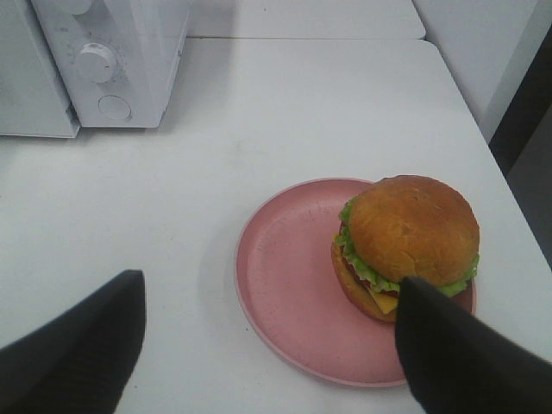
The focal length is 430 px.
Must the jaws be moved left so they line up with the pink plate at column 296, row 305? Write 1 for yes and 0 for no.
0
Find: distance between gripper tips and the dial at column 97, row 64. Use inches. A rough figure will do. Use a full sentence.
The dial at column 97, row 64 sits 16 inches from the gripper's fingertips.
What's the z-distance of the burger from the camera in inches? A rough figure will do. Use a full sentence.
From the lens, the burger is about 12 inches away.
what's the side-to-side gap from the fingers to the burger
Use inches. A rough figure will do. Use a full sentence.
With respect to the gripper tips, the lateral displacement of the burger is 4 inches to the right.
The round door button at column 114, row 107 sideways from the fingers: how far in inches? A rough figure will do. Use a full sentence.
The side offset from the fingertips to the round door button at column 114, row 107 works out to 7 inches to the left.
